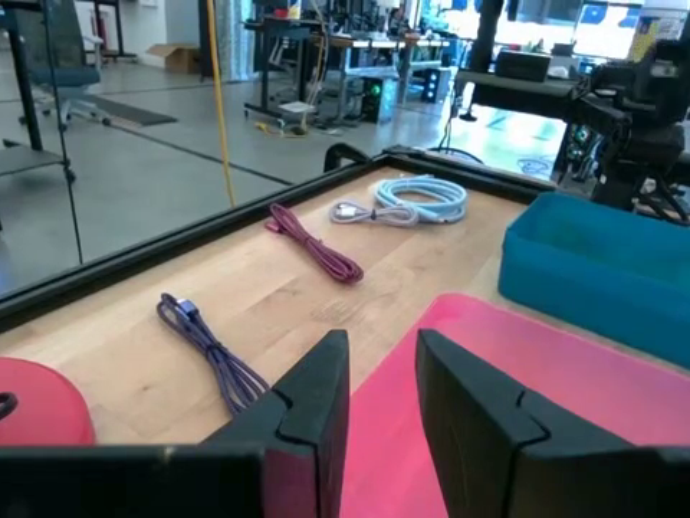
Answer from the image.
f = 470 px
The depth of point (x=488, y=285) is 488 mm.
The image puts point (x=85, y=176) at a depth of 2870 mm.
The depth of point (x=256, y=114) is 4640 mm.
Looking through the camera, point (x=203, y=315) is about 388 mm away.
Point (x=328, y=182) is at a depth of 691 mm.
